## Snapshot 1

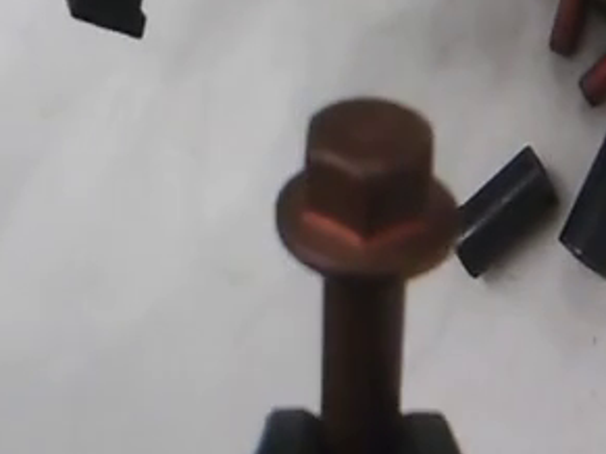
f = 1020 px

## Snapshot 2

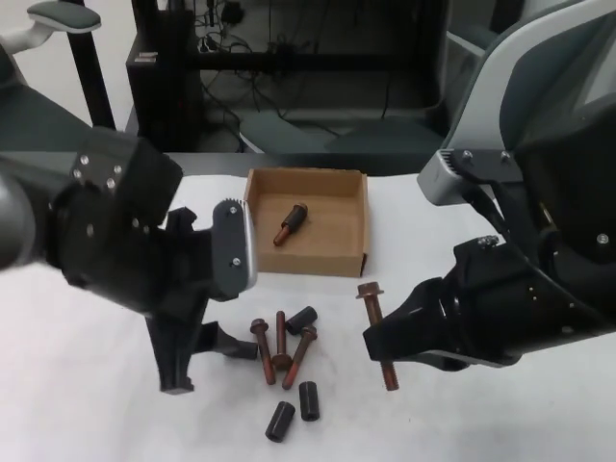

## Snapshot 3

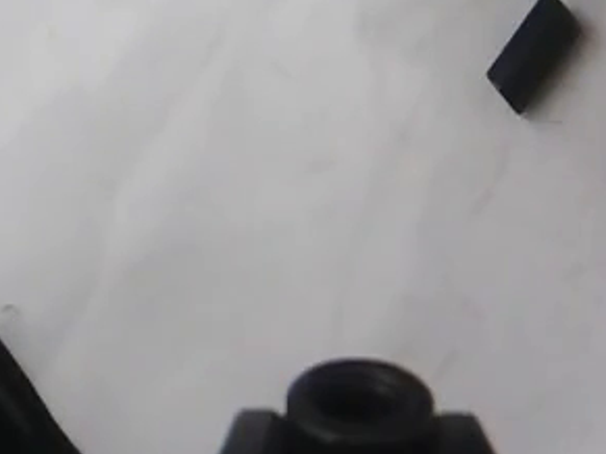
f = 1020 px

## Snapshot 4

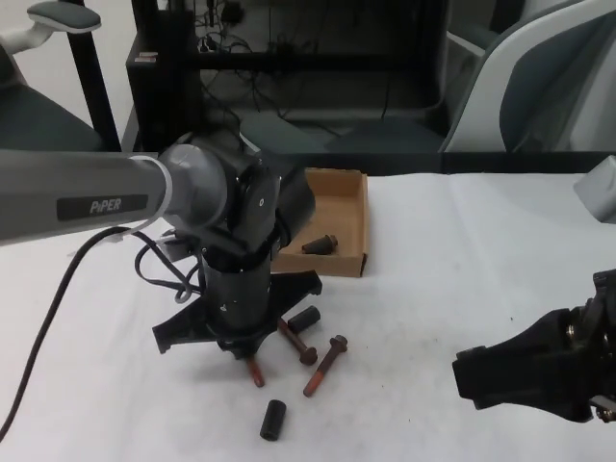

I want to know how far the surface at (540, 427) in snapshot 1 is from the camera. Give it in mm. 291
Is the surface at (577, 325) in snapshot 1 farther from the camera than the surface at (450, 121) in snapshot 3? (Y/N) N
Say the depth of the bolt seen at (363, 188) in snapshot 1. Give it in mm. 89
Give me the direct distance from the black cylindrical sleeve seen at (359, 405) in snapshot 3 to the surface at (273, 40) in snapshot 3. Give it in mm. 317
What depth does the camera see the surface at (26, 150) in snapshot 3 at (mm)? 500
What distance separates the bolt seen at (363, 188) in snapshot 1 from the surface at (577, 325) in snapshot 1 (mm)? 215
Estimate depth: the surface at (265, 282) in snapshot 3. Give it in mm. 402
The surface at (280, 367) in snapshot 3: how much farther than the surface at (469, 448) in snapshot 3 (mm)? 283
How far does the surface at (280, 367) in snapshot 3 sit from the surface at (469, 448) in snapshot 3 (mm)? 286
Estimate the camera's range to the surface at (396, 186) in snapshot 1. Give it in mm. 90
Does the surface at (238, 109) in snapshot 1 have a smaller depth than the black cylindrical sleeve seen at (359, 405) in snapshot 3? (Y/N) N
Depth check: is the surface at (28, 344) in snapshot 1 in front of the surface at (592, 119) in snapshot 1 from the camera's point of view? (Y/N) N
